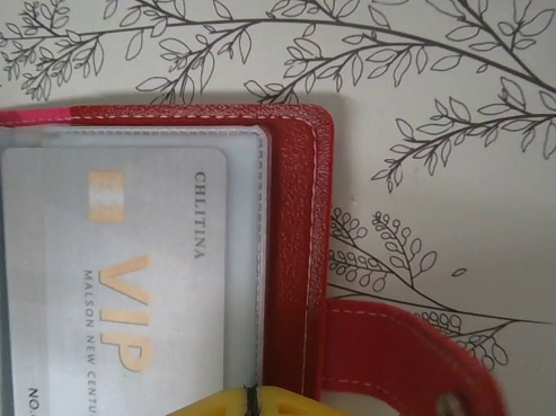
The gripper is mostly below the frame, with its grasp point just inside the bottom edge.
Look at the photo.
### Test item: indicate whether the pale card at (114,319) is located left or right of the gripper.
Left.

### which direction should the robot hand go, and how much, to face the red card holder at (294,251) straight on
No need to be exact.
Right 1 cm, up 3 cm.

### would 3 cm of forward travel leave the gripper short of the red card holder at (294,251)
No.

### End effector frame, image vertical: up or down toward the pale card at (114,319)?
Up.

